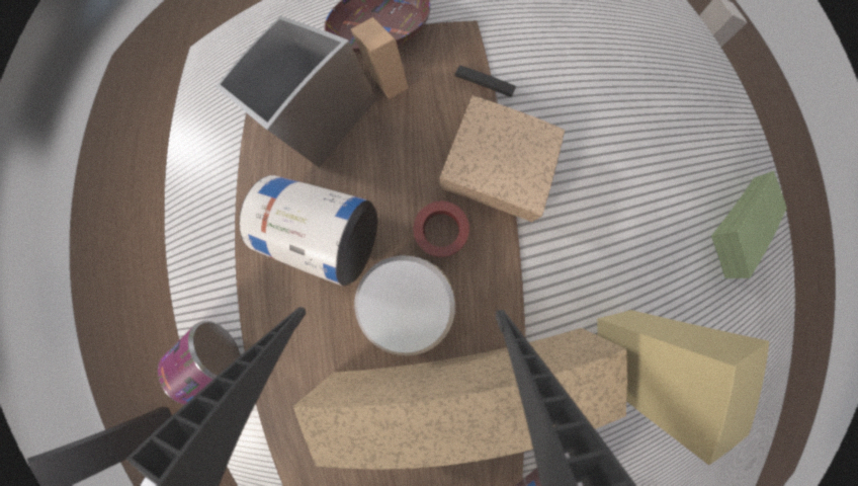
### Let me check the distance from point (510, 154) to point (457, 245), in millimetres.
91 mm

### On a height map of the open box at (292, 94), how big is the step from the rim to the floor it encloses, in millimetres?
94 mm

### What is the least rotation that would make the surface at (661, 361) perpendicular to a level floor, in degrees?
0°

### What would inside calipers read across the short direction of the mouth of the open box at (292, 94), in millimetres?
88 mm

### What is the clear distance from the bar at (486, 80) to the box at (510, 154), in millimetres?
36 mm

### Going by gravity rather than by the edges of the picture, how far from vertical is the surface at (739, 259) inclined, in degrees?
1°

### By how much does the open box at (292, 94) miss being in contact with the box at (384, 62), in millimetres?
12 mm

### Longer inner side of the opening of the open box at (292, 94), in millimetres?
100 mm

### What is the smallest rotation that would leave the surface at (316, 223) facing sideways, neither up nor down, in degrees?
81°

